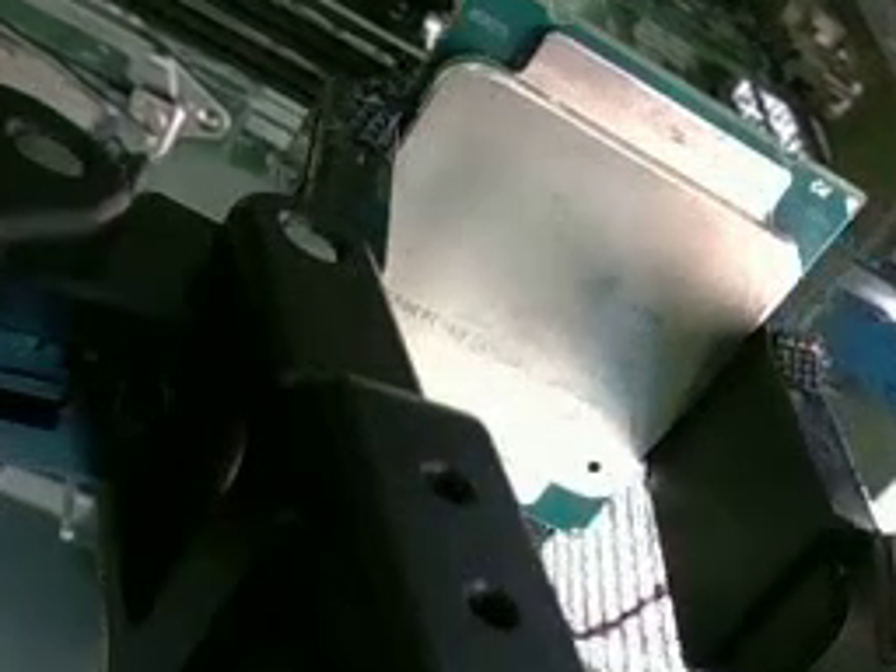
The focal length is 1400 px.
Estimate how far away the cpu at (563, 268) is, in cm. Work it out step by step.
Physical size ≈ 4.2 cm
Opposite edges: (392, 165), (716, 360)
Size in pixels = √((716 − 392)² + (360 − 165)²) = 378 px
Depth = focal length × physical size ÷ size in pixels = 1400 × 4.2 ÷ 378 = 15.6 cm
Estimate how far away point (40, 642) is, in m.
0.35
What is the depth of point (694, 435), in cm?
15.8
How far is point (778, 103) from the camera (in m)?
0.28
